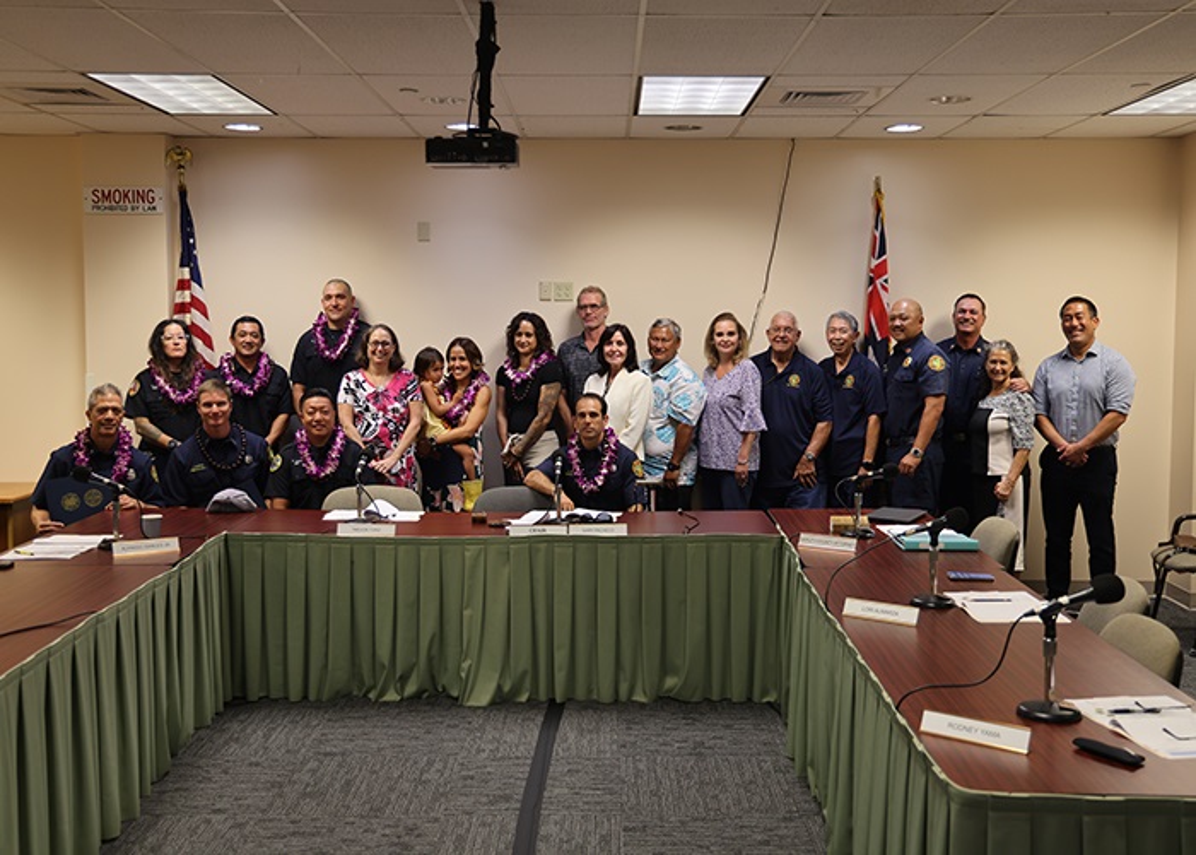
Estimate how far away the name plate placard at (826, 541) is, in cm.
437.1
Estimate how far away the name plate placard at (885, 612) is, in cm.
335.9
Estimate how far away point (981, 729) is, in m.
2.39
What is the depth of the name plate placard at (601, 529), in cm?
460.9
